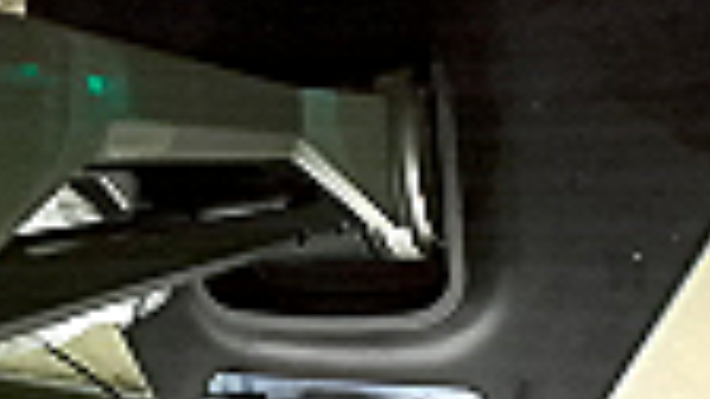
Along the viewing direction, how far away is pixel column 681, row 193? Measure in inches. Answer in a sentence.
The camera sees pixel column 681, row 193 at a depth of 14.3 inches.
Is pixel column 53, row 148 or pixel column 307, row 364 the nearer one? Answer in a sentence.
Checking pixel column 53, row 148 against pixel column 307, row 364, the one with less depth is pixel column 53, row 148.
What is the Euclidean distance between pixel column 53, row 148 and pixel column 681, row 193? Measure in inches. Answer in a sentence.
In the real scene, pixel column 53, row 148 and pixel column 681, row 193 are separated by 14.1 inches, point to point.
